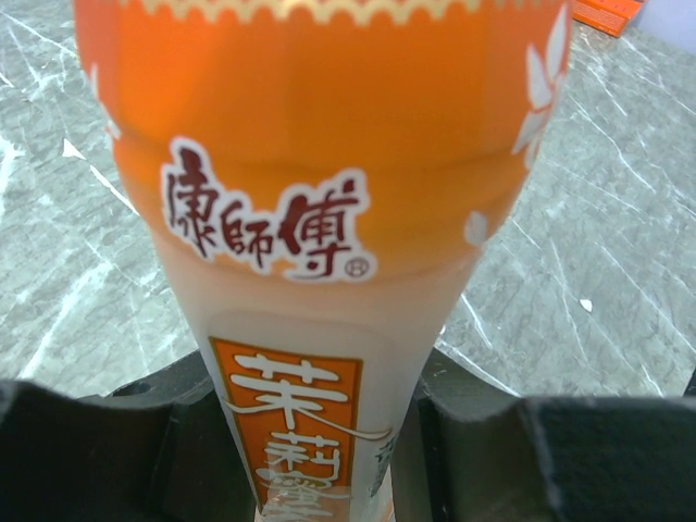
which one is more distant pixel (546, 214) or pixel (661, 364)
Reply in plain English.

Pixel (546, 214) is the more distant one.

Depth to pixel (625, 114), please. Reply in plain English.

It's about 414 mm away.

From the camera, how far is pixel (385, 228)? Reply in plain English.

Roughly 45 mm from the viewpoint.

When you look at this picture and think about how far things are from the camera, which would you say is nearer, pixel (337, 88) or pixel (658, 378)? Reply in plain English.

Pixel (337, 88).

